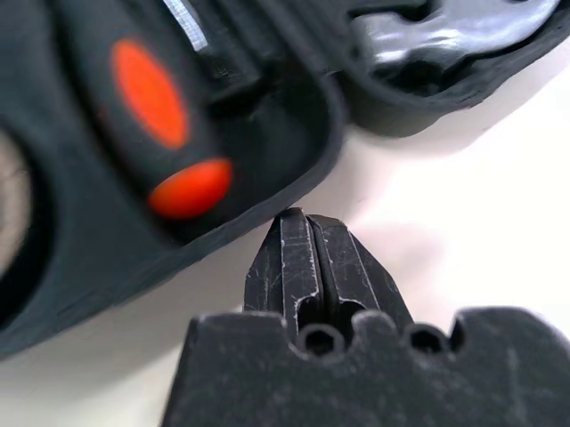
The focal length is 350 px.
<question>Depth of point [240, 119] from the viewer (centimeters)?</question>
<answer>It's about 12.8 cm away.</answer>
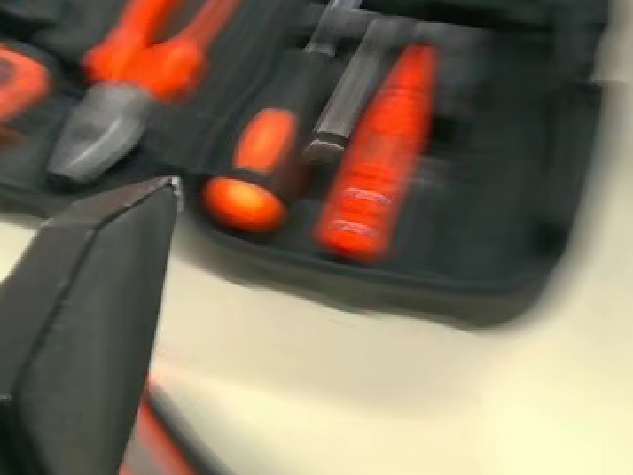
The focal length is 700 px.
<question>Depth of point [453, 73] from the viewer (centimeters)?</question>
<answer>It's about 27.2 cm away.</answer>
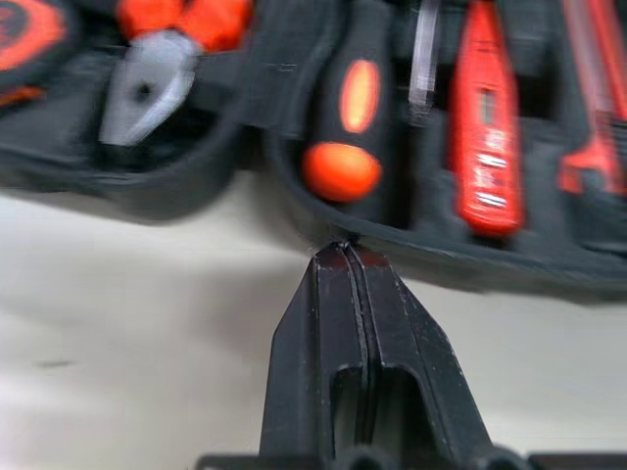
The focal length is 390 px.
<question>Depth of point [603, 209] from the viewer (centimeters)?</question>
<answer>It's about 11.0 cm away.</answer>
